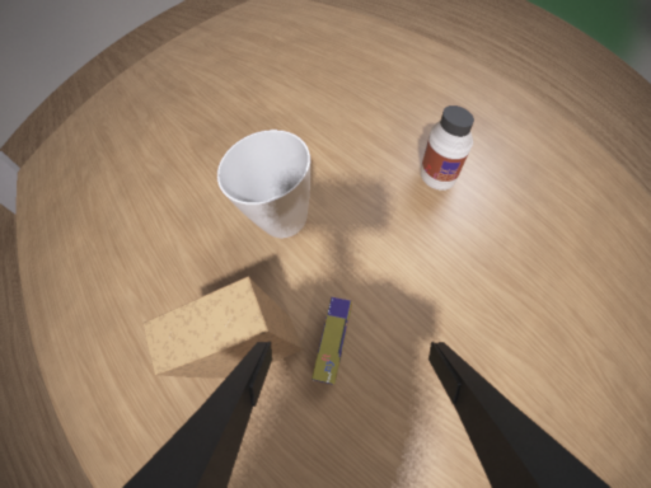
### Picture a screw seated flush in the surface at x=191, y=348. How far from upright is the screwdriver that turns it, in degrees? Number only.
0

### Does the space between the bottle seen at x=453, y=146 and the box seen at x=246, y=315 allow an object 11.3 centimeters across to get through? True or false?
true

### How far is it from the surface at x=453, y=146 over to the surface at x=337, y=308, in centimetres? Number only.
17.7

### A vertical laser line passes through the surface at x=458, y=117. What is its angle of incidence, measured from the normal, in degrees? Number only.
1

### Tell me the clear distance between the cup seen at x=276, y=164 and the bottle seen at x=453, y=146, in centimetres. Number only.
12.0

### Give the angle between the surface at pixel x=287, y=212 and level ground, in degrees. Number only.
81

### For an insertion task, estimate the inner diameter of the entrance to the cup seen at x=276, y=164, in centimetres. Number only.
7.4

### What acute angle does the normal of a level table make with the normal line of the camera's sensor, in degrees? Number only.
25

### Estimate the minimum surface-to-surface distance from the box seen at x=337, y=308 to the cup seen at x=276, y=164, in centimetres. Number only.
7.3

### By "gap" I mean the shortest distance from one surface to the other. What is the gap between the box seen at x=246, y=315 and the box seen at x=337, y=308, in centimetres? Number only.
1.5

